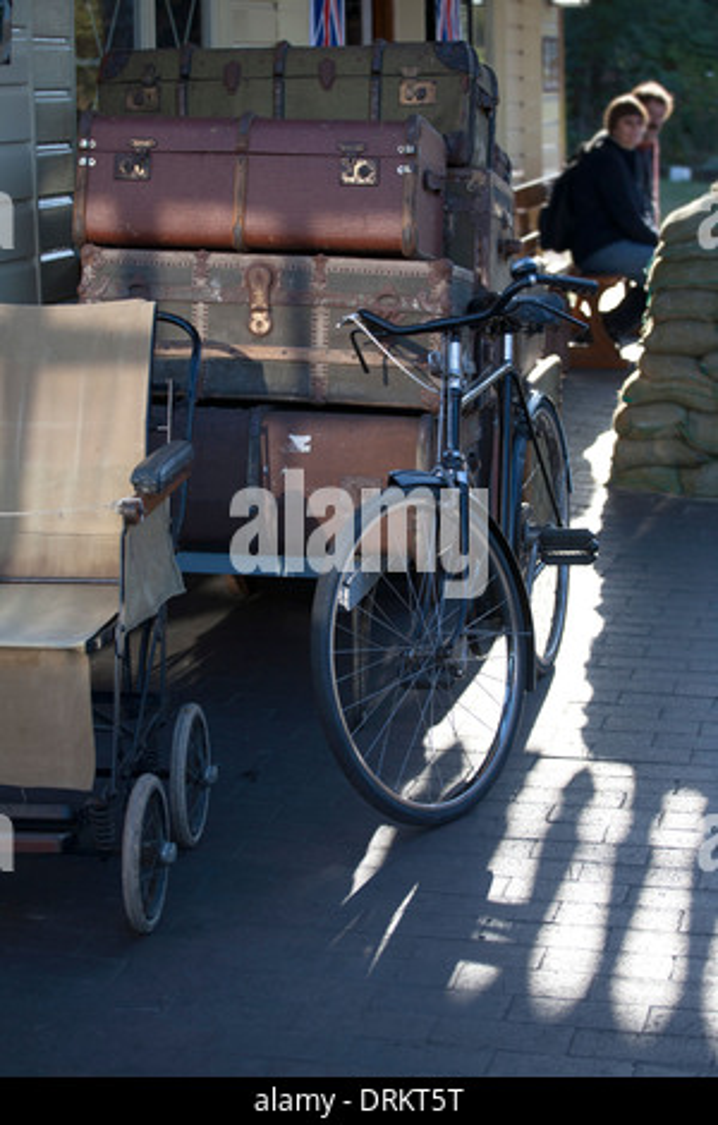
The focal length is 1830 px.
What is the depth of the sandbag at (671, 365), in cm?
842.2
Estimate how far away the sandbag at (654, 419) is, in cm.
843.8
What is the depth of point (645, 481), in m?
8.508
